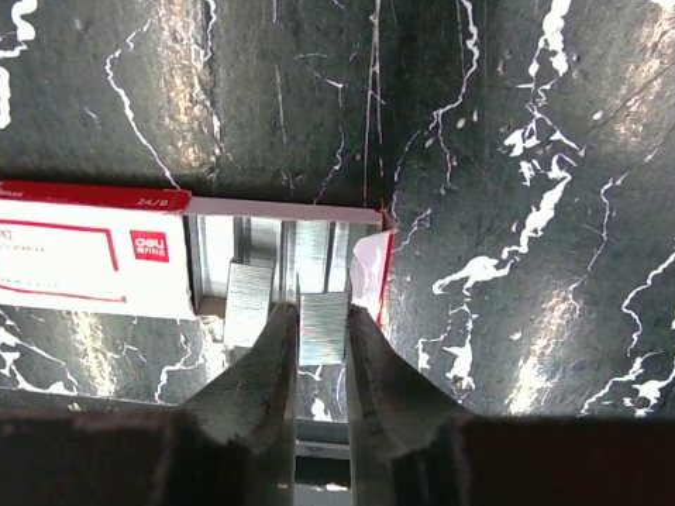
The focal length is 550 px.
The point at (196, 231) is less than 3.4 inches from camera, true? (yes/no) No
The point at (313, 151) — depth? I'd estimate 14.1 centimetres.
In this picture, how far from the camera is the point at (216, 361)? Roughly 19.3 centimetres.
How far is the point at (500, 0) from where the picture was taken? The depth is 11.6 centimetres.
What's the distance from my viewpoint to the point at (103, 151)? I'd say 14.5 centimetres.
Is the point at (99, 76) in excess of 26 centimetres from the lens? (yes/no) No
